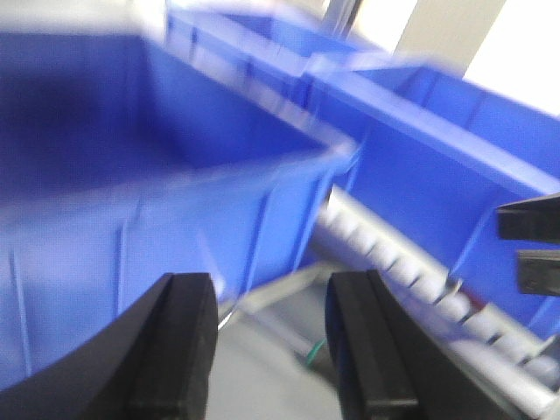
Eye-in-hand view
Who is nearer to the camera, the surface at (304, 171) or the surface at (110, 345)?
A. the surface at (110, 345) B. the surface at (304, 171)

A.

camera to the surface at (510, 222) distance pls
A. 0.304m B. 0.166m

A.

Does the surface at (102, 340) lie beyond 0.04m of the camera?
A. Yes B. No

A.

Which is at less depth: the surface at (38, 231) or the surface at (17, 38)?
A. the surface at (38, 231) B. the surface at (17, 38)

A.

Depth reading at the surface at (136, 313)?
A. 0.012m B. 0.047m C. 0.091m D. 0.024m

C.

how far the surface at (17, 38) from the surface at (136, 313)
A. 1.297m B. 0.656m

B.

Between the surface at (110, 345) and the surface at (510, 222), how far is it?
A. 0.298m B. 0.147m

A.

